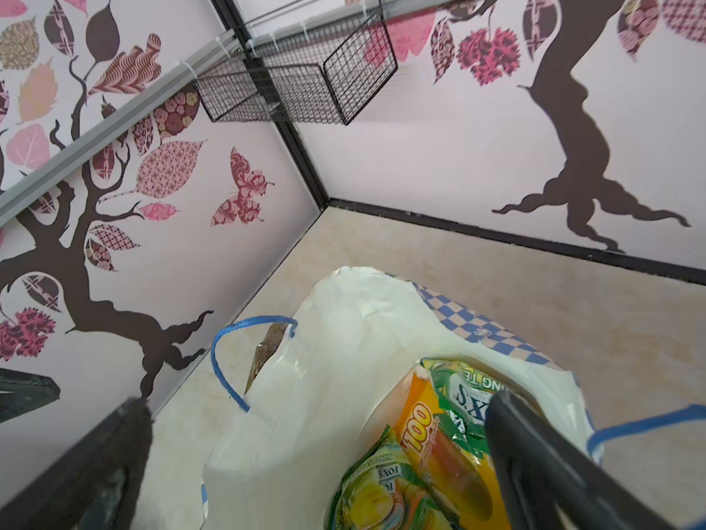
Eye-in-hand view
Q1. which way sideways does the yellow gummy packet at x=450, y=447 need to go in the picture to line up with the gripper?
A1. Left.

Q2. So in this frame, is the gripper off to the right or the left of the labelled green packet at x=385, y=506?
A2. Left.

Q3. In the photo, which way is toward the yellow gummy packet at x=450, y=447 for the gripper, vertically speaking?
A3. Down.

